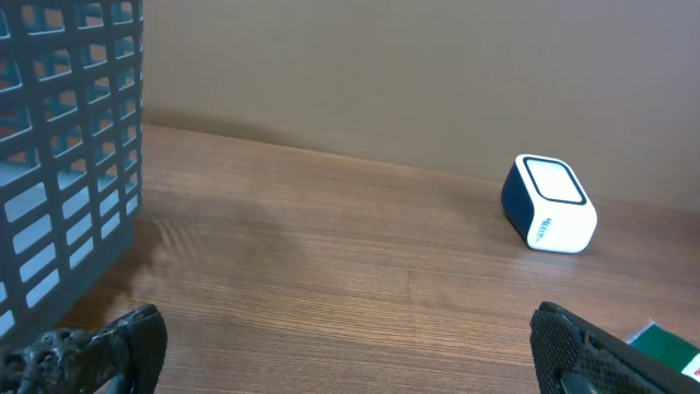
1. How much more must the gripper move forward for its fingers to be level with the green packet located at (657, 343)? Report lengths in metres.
Approx. 0.171 metres
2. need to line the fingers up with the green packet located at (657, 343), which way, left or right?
Right
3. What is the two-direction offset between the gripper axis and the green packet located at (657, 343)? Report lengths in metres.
Right by 0.295 metres and down by 0.200 metres
